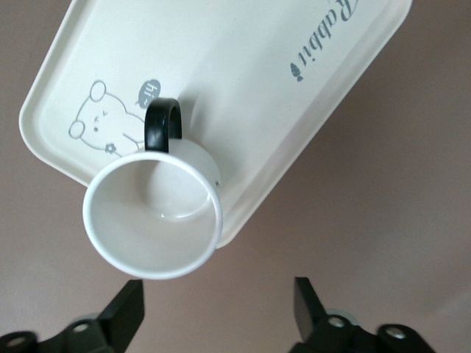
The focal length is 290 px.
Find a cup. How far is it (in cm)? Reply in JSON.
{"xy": [152, 211], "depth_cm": 28.1}
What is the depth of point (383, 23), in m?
0.242
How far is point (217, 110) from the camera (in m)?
0.260
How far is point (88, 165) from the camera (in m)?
0.271
